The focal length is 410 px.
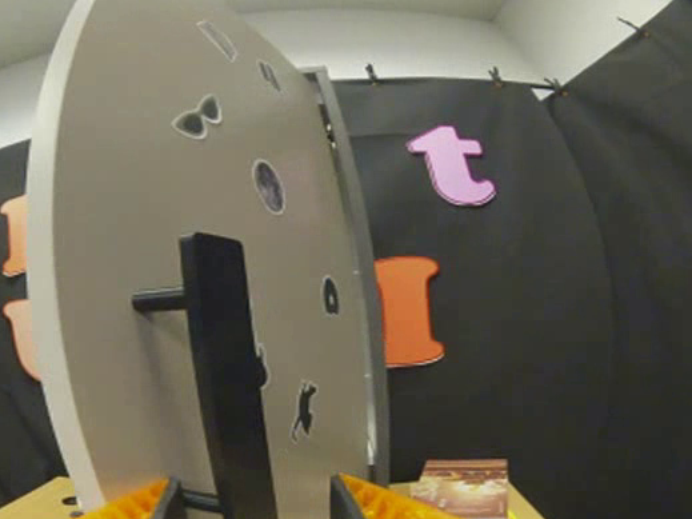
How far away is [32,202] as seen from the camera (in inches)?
4.11

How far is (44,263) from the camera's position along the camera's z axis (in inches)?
3.99

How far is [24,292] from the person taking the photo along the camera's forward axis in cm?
73.0

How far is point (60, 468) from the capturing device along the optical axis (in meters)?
0.680

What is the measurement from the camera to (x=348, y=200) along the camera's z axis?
1.421 feet

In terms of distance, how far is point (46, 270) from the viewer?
101 mm

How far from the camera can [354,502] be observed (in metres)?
0.113
